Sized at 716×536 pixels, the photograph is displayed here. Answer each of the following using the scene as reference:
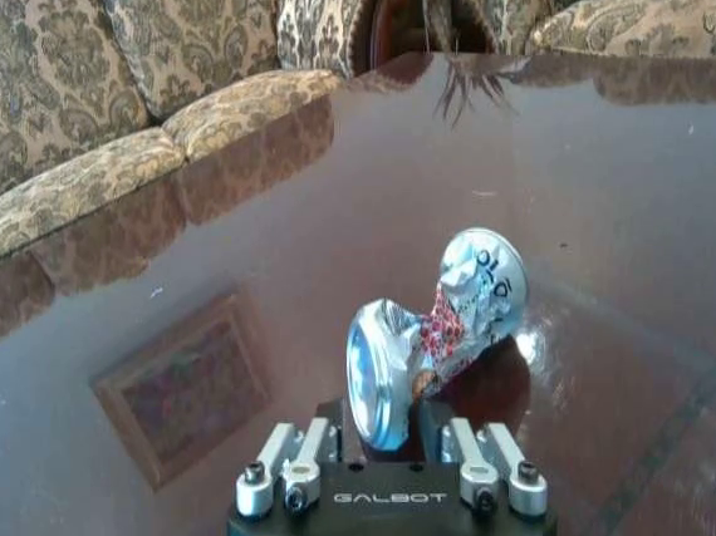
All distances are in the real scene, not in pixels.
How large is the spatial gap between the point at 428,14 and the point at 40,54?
1.252 m

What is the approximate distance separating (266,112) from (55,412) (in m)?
0.936

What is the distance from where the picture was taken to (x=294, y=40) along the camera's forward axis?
1514 mm

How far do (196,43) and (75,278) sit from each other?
1.226 meters

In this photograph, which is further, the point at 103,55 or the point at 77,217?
the point at 103,55

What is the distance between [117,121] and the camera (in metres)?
1.428

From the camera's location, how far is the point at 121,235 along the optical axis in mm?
547

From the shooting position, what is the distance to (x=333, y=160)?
559mm

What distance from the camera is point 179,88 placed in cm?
149.6

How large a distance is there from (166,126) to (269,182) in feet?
3.282

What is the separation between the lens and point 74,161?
123.3 centimetres

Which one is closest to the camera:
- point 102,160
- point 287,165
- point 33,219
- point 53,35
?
point 287,165

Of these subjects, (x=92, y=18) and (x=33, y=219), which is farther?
(x=92, y=18)

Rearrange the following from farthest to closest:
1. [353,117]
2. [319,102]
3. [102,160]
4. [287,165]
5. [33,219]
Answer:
[102,160], [33,219], [319,102], [353,117], [287,165]

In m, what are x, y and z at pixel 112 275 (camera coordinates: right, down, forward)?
(-0.281, 0.006, 0.463)

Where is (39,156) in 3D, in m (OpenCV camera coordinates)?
(-1.050, -0.276, 1.335)

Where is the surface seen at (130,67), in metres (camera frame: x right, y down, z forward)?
(-0.807, -0.533, 1.444)

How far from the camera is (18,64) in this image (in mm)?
1302

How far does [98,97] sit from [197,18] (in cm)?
40.4

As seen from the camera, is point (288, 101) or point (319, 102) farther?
point (288, 101)

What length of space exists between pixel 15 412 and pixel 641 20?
111.5 cm

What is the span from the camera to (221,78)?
1554mm

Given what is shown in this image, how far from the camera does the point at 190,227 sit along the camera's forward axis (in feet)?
1.670
